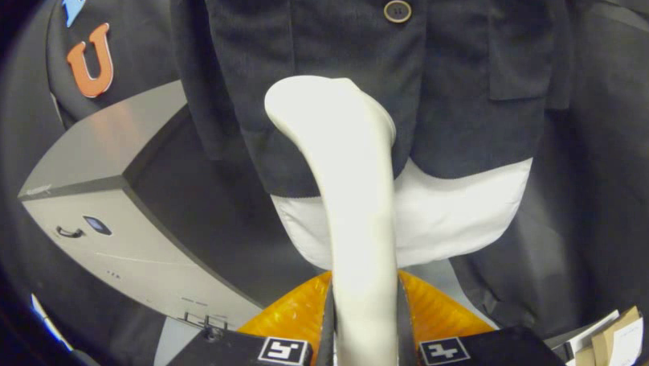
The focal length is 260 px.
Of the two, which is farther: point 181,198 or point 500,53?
point 181,198

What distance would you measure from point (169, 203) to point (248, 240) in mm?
179

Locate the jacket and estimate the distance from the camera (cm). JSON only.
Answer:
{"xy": [364, 30], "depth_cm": 17.1}

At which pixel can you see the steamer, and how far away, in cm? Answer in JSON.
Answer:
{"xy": [357, 231], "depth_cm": 11.8}

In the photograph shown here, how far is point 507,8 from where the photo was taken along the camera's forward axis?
0.138 metres

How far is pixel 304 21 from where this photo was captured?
6.58 inches

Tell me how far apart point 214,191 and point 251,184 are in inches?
3.57

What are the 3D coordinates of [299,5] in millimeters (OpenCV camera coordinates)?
(-29, -158, 157)

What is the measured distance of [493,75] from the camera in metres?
0.186

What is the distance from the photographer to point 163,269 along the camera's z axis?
0.300 metres

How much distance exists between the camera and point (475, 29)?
161 mm

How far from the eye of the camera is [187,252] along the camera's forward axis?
252 mm

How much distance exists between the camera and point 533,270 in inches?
25.08

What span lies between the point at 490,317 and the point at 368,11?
1275mm

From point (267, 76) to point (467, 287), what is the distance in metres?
1.220

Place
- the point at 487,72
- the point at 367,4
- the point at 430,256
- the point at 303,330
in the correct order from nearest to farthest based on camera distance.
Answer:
1. the point at 303,330
2. the point at 367,4
3. the point at 487,72
4. the point at 430,256

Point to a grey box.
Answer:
(115, 214)

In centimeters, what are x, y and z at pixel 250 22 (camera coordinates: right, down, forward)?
(-6.8, -14.5, 16.4)

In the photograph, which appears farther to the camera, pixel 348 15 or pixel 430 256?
pixel 430 256

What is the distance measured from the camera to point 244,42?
0.176m
